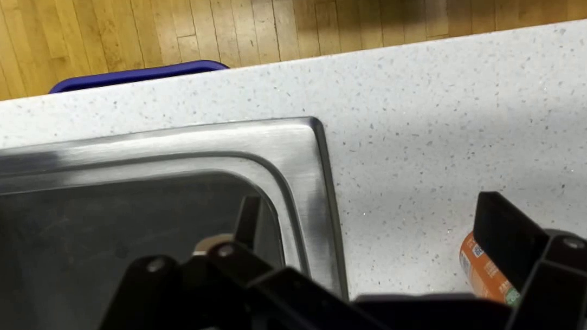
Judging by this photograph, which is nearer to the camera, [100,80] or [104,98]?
[104,98]

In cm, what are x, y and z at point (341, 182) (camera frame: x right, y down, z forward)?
(3.8, 1.4, 31.4)

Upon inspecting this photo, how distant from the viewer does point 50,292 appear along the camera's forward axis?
526 mm

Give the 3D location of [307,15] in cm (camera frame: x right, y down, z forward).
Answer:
(3.9, -41.4, 111.0)

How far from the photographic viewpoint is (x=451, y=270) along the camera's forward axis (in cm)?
32.2

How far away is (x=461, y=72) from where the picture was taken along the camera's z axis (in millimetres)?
284

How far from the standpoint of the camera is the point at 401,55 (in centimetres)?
28.5

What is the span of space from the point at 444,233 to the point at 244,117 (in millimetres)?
182

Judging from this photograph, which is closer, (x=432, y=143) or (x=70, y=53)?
(x=432, y=143)

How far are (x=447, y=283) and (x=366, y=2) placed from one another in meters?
0.934

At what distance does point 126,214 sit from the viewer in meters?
0.487

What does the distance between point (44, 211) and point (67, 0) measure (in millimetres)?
951

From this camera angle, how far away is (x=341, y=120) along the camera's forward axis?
302 mm

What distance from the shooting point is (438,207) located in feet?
1.017

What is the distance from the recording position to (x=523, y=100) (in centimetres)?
28.4

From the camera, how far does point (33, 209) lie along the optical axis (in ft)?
1.603

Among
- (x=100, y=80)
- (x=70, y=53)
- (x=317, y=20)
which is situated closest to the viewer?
(x=100, y=80)

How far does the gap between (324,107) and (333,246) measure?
11.4 cm

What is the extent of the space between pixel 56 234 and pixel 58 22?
3.158 ft

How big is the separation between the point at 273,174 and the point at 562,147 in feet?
0.699

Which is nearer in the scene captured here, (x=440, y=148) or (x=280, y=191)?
(x=440, y=148)

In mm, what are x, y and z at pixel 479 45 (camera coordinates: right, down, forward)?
(130, -84, 278)

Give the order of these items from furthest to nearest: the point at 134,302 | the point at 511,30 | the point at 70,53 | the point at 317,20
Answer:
the point at 70,53 > the point at 317,20 > the point at 511,30 > the point at 134,302
